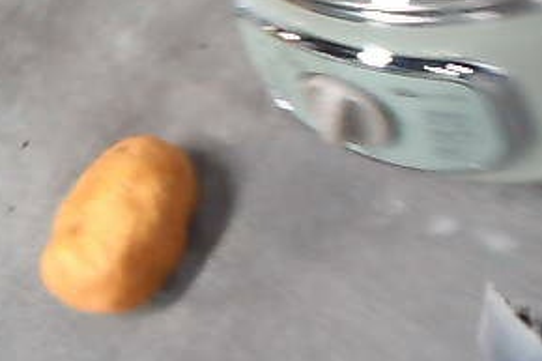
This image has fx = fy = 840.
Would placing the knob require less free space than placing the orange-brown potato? yes
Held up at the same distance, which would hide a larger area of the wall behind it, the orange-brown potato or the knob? the orange-brown potato
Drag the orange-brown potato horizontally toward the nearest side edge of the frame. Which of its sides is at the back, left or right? right
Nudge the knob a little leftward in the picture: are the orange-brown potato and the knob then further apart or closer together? closer together
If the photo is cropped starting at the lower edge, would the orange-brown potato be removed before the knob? yes
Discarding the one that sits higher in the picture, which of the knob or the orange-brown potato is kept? the orange-brown potato
